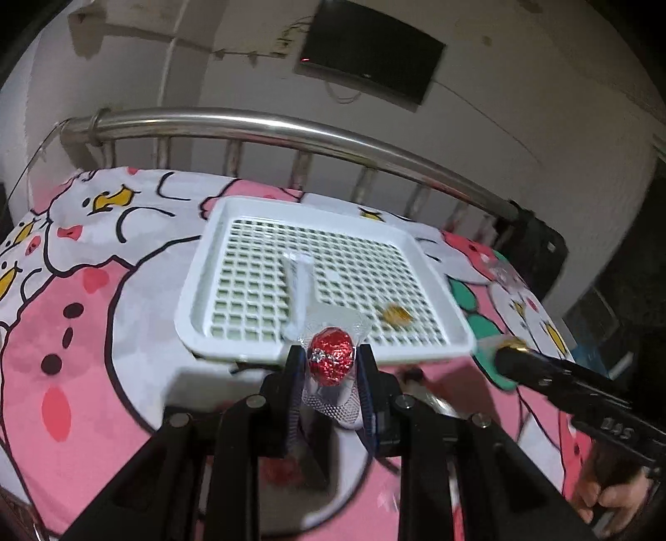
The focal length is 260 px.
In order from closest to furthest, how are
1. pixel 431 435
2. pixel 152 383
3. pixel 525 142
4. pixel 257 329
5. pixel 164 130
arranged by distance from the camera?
pixel 431 435
pixel 152 383
pixel 257 329
pixel 164 130
pixel 525 142

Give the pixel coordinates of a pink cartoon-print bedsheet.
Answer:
(83, 300)

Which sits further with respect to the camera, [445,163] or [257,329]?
[445,163]

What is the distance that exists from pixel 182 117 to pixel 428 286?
1.629 ft

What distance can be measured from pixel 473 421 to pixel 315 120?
1537 millimetres

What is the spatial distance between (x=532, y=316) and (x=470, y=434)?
22.95 inches

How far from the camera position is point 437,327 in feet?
0.998

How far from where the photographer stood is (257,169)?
4.484 feet

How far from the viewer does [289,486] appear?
0.143 meters

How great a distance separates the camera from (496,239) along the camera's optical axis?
74.4cm

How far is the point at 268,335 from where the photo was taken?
0.223 m

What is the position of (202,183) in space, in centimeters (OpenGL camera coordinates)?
(-22.3, 18.2, -38.6)

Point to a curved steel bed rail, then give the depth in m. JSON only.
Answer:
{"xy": [291, 129], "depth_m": 0.389}

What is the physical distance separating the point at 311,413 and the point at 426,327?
0.180 m

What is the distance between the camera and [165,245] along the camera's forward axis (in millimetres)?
267

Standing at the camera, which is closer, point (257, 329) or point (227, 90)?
point (257, 329)

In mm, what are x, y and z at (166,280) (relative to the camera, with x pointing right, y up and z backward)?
(-172, 7, -234)

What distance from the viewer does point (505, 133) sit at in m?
1.314

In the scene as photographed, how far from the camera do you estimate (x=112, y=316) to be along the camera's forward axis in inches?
6.92
